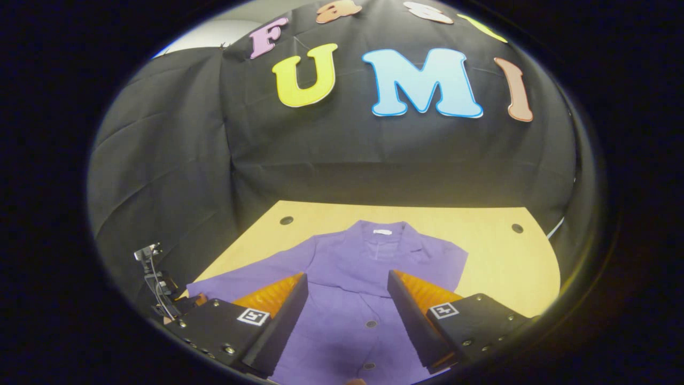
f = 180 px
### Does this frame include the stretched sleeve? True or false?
true

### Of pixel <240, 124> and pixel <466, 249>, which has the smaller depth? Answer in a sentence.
Checking pixel <240, 124> against pixel <466, 249>, the one with less depth is pixel <466, 249>.

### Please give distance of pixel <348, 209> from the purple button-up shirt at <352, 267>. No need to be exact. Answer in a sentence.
A straight line from pixel <348, 209> to the purple button-up shirt at <352, 267> would be 12 in long.

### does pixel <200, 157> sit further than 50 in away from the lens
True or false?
false

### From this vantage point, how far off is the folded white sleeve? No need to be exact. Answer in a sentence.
I can't spot any folded white sleeve.

